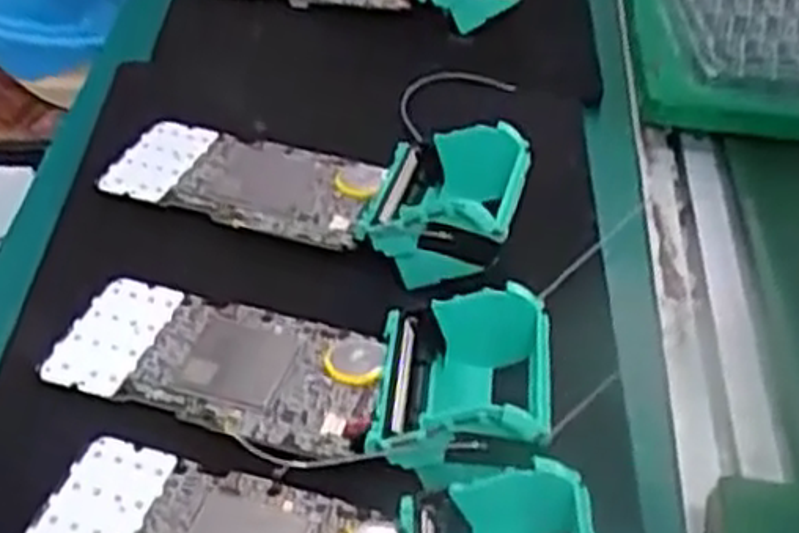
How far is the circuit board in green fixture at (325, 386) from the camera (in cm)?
39.3
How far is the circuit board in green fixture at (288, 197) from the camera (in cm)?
46.8
